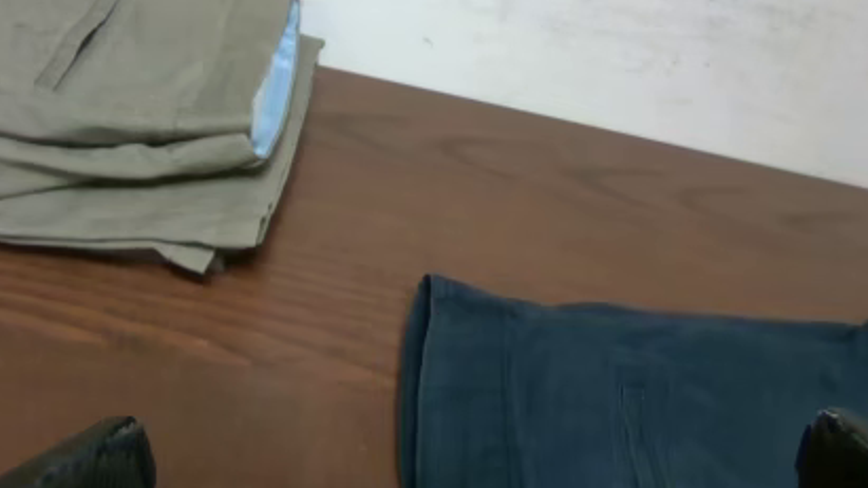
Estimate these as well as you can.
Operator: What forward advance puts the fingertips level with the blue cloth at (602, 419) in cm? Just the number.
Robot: 18.2
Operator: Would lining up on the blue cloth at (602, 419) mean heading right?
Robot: Yes
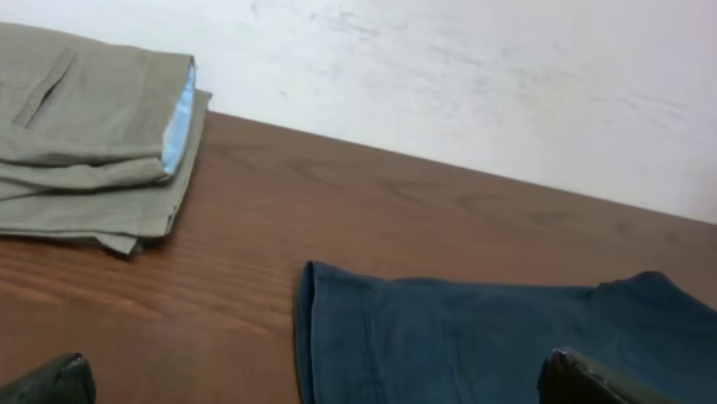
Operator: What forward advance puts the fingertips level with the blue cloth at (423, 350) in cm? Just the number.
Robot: 18.6
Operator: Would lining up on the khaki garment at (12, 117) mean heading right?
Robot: No
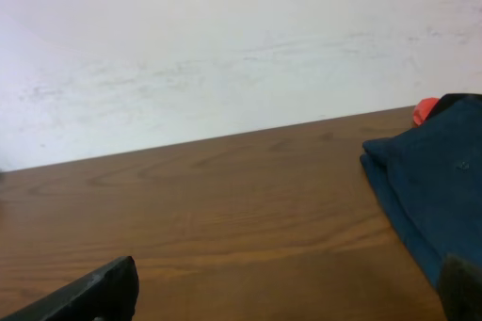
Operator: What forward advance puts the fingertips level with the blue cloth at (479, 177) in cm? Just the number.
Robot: 27.0
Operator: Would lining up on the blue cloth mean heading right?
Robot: Yes
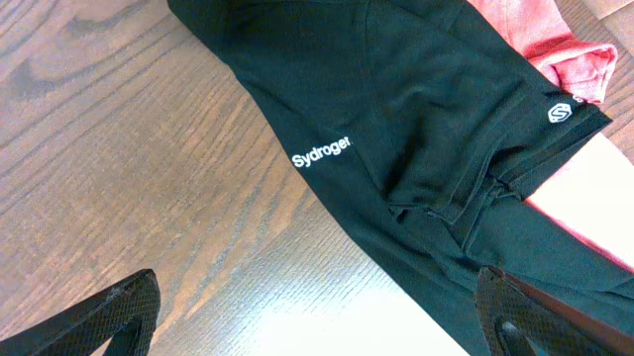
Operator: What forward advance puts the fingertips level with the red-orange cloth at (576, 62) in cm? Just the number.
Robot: 23.5
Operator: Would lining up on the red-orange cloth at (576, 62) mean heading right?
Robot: Yes
